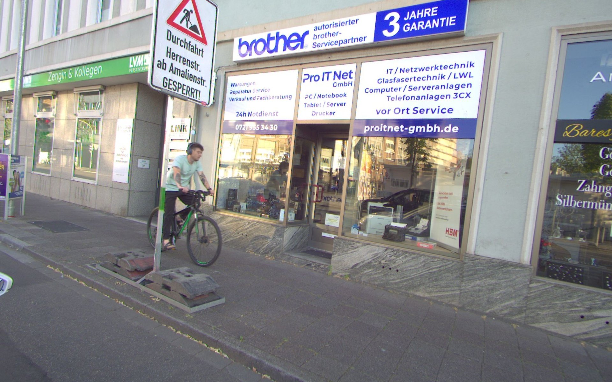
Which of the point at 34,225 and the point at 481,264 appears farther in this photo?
the point at 34,225

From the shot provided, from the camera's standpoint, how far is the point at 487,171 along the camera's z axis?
3990 millimetres

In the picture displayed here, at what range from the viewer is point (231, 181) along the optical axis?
6.77 meters

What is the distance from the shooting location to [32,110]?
35.6 feet

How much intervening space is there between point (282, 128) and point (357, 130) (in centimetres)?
142

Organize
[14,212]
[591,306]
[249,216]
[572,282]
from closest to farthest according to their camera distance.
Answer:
[591,306] < [572,282] < [249,216] < [14,212]

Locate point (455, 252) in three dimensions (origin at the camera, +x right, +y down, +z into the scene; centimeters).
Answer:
(206, 70, 436)

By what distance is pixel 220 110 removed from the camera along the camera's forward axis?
6.30 meters

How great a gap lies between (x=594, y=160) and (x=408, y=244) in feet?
22.2

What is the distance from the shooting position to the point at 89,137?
8.96 metres

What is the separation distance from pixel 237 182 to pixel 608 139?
5923 millimetres

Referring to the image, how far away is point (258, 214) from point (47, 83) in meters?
8.07

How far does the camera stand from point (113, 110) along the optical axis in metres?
8.23

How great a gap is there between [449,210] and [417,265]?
938 millimetres

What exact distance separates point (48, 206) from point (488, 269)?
34.0 feet

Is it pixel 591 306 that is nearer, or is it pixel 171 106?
pixel 591 306

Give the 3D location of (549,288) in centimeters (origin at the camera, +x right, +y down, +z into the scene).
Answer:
(274, 97, 356)

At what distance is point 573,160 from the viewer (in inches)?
317

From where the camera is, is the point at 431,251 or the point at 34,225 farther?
the point at 34,225

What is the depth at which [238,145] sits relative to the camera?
6799mm

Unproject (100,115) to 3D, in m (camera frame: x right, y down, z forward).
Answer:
(-5.60, -2.20, 8.49)

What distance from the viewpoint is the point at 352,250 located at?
4.78 m

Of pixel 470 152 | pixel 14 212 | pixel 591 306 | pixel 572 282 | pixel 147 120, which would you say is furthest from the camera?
pixel 147 120
